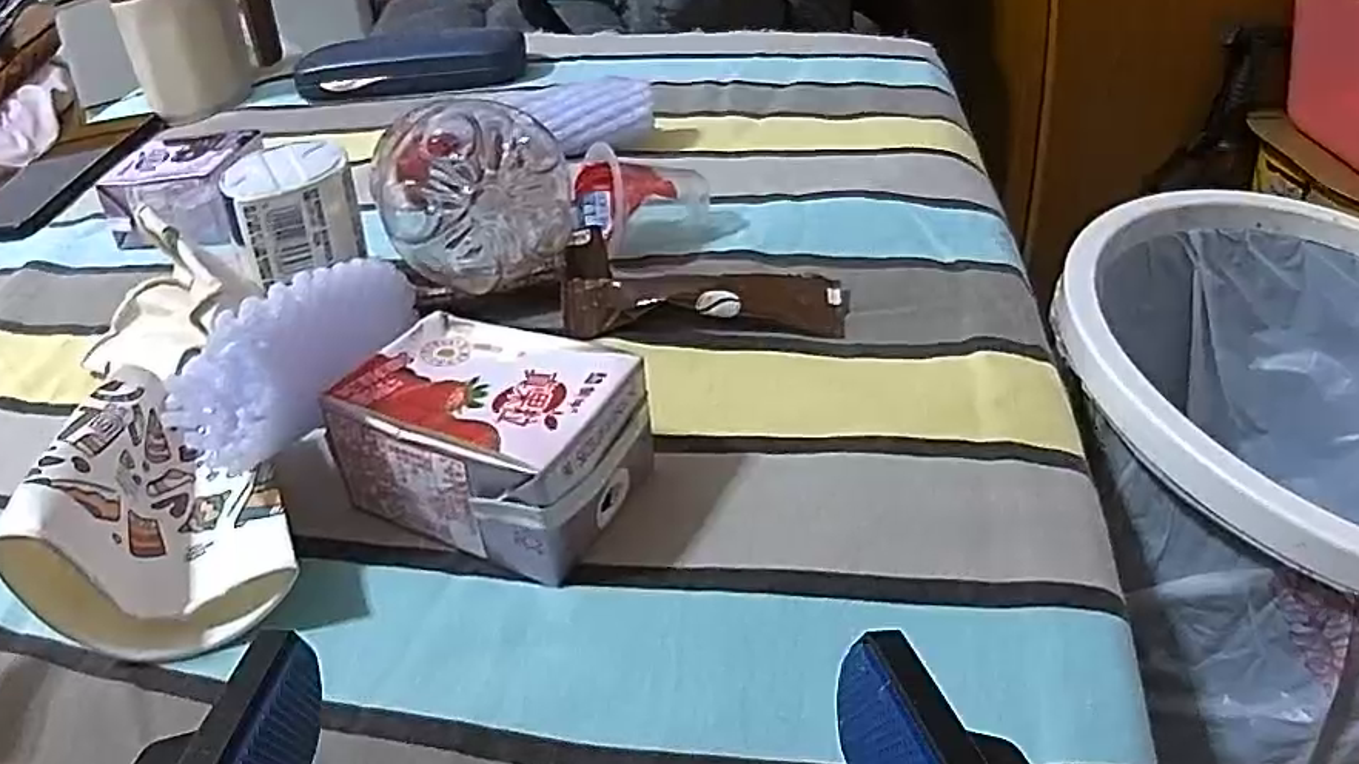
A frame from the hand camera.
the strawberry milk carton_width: 8.0 cm
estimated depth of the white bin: 33.4 cm
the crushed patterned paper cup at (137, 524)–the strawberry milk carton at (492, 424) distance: 9.3 cm
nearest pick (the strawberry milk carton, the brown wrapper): the strawberry milk carton
